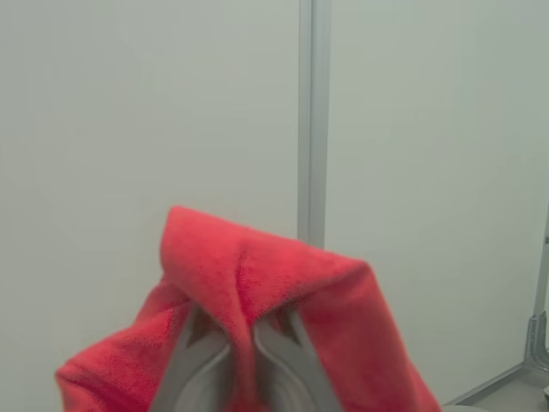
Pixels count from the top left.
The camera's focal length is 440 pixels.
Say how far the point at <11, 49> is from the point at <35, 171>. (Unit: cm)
12.8 cm
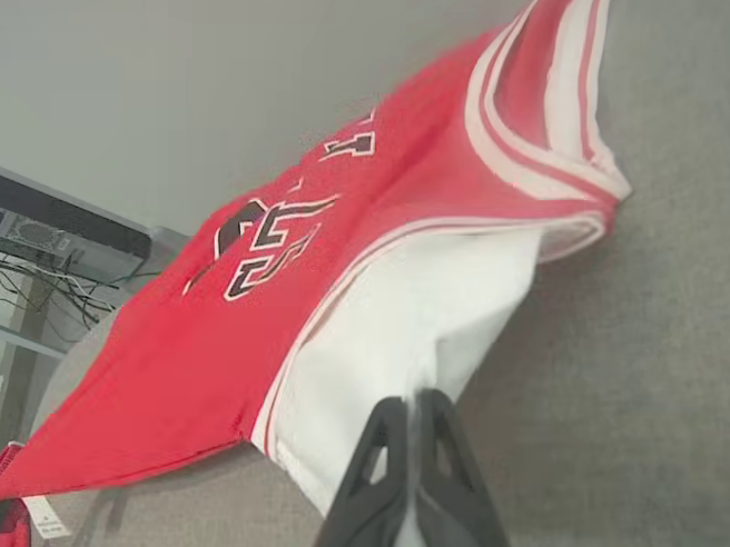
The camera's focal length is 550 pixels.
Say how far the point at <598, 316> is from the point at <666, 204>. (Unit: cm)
4.3 cm
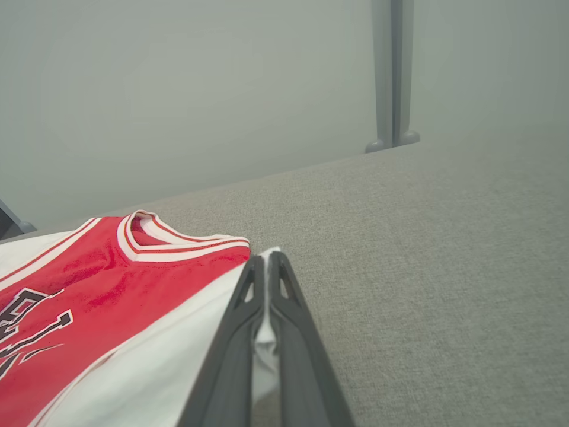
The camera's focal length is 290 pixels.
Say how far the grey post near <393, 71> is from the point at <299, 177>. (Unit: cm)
33.5 cm
